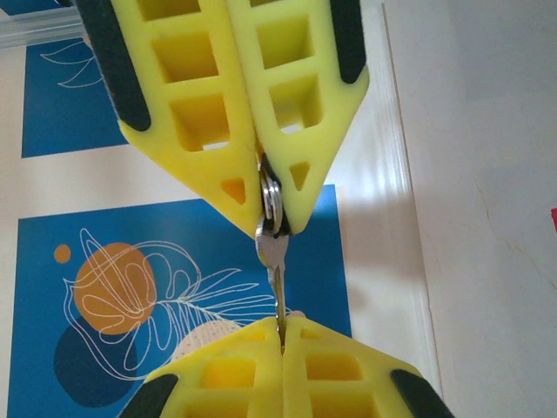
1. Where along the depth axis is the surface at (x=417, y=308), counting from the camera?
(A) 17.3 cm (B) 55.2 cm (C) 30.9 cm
(B)
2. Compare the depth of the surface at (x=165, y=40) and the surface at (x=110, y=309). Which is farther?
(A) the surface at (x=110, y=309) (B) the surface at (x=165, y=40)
(A)
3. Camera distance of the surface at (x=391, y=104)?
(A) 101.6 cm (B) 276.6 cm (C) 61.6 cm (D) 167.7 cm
(C)
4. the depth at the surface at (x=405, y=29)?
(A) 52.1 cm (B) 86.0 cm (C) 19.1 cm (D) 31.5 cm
(A)
